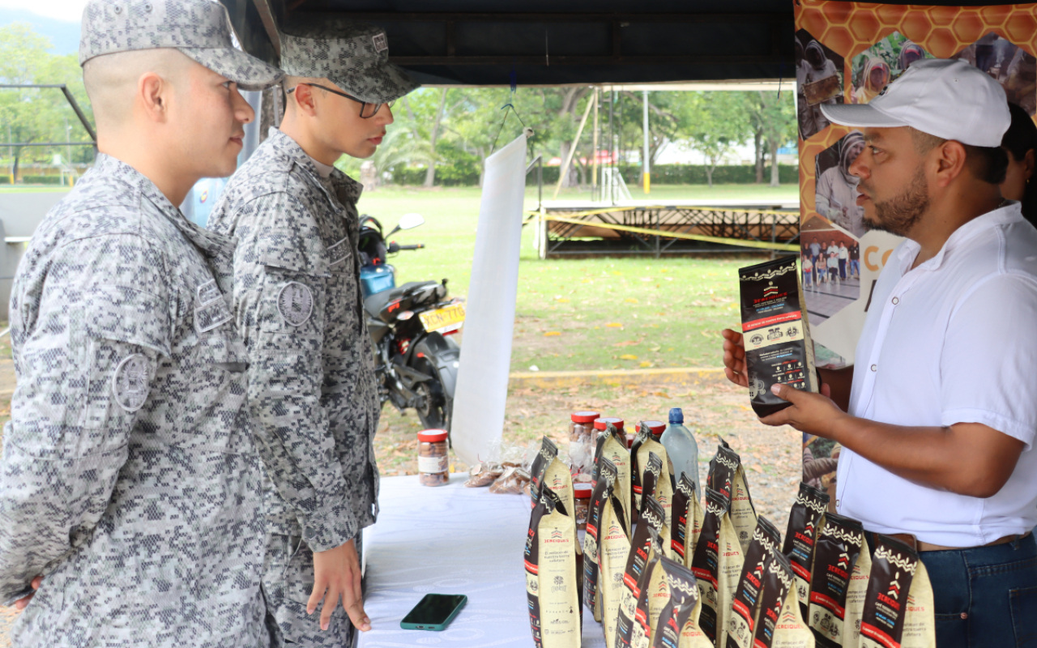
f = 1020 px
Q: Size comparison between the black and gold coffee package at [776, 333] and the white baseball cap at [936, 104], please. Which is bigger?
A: the white baseball cap
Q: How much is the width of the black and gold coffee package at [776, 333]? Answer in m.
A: 0.10 m
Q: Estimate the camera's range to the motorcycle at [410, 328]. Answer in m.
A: 4.90 m
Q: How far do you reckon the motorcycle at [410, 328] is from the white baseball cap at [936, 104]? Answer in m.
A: 3.54 m
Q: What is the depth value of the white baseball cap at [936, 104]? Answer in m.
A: 1.57 m
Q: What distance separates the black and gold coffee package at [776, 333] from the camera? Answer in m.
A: 1.60 m
